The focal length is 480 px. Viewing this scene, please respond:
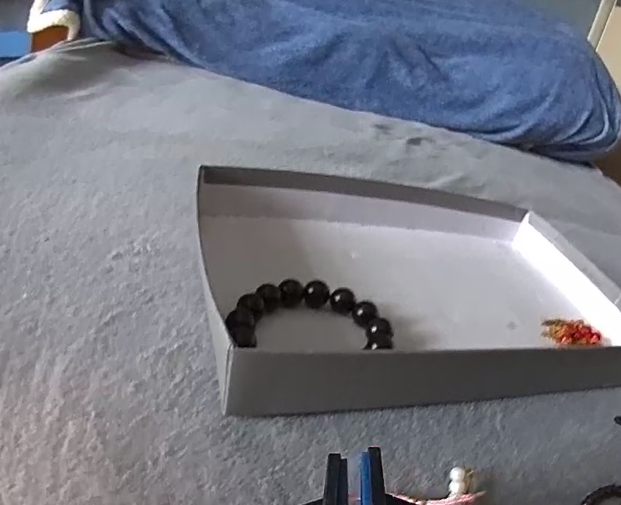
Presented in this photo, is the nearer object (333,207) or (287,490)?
(287,490)

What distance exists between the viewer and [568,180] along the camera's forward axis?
0.86 meters

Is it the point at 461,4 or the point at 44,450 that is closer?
the point at 44,450

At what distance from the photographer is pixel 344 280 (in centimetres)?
29.5

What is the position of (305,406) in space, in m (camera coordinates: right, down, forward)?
(-0.003, 0.062, 0.187)

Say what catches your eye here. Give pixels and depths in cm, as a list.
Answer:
- grey blanket (7, 342): 18.8 cm
- shallow white cardboard tray (434, 381): 19.9 cm
- blue duvet (395, 47): 98.3 cm
- grey bed (7, 381): 17.0 cm

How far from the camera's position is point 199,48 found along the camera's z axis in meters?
0.91

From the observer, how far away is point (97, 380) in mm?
184

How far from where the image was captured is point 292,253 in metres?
0.31

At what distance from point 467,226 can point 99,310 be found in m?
0.30

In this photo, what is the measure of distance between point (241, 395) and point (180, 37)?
2.998 feet

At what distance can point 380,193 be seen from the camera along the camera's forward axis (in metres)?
0.37

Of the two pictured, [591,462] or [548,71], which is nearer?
[591,462]

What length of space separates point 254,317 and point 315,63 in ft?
2.74

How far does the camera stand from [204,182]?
32.3 centimetres

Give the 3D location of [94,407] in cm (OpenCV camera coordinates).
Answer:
(-8.8, 5.7, 17.1)

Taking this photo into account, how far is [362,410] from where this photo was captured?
7.87 inches

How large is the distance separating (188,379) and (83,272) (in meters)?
0.10
